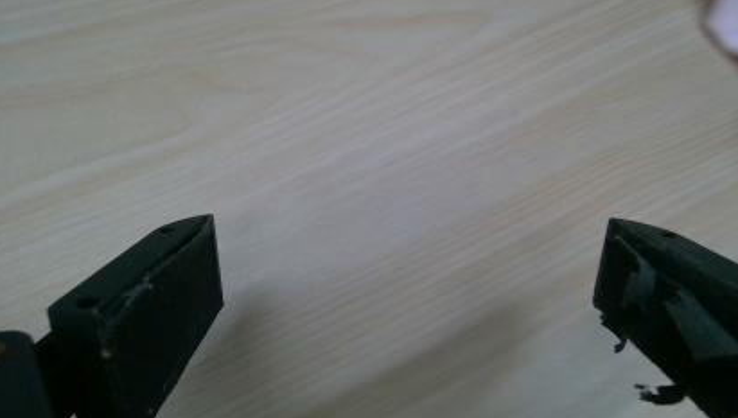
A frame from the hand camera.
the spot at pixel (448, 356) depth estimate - 11 centimetres.
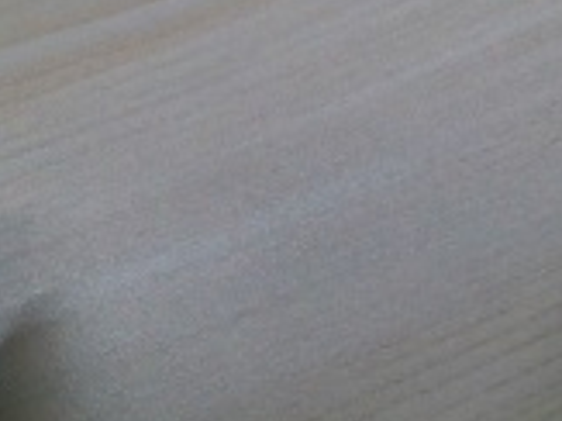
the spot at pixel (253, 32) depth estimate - 12 centimetres.
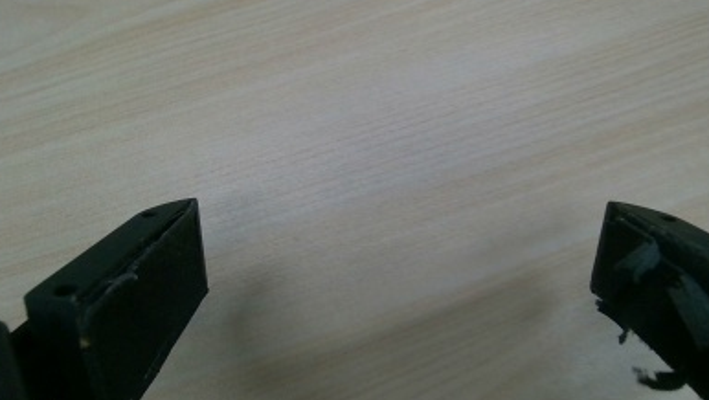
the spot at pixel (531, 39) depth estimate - 13 centimetres.
